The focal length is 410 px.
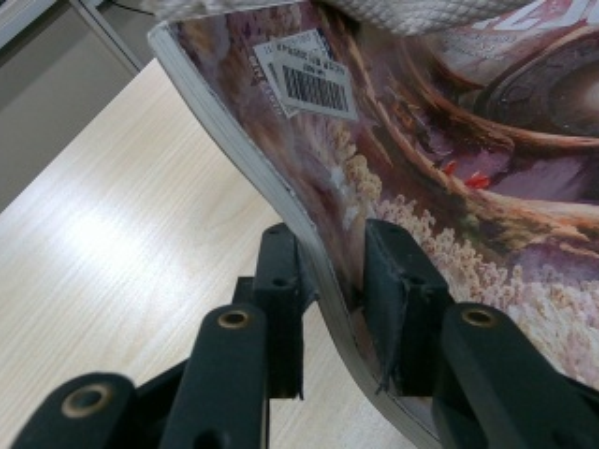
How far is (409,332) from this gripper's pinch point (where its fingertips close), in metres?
0.042

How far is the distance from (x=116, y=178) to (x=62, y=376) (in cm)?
18.3

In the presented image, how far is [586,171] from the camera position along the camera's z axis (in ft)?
0.523

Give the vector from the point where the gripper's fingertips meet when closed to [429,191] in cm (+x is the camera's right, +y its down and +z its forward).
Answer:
(4.7, -2.2, 6.4)

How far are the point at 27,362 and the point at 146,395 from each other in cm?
25.7

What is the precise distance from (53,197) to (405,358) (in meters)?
0.429

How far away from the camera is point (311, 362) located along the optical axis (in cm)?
16.6

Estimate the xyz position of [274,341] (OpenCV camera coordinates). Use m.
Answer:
(-0.005, 0.022, 0.075)

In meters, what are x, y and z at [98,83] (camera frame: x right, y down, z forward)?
(-0.678, -0.477, 1.363)

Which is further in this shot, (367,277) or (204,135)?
(204,135)

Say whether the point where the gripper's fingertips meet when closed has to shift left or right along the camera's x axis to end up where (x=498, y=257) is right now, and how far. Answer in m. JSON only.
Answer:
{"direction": "right", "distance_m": 0.064}

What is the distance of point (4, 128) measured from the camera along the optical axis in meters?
1.198

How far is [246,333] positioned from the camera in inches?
2.56

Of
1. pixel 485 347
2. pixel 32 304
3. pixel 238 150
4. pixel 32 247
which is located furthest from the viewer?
pixel 32 247

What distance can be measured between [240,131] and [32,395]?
0.244 meters

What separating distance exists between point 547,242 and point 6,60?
4.849 feet

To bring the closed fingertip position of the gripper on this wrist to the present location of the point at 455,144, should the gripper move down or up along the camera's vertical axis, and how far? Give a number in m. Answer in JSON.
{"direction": "up", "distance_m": 0.046}

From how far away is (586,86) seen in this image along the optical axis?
0.178m

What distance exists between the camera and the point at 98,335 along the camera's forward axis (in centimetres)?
24.2

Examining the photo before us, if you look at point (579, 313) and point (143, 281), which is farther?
point (143, 281)

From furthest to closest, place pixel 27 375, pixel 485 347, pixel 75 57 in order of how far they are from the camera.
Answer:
pixel 75 57 > pixel 27 375 > pixel 485 347

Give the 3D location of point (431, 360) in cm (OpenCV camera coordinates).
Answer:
(2.5, 2.6, 7.6)

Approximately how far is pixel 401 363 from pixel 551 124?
153mm

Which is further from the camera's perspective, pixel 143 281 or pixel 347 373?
pixel 143 281

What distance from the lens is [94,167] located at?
15.86 inches

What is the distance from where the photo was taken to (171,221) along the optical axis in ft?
0.911

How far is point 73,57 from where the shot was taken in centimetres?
129.6
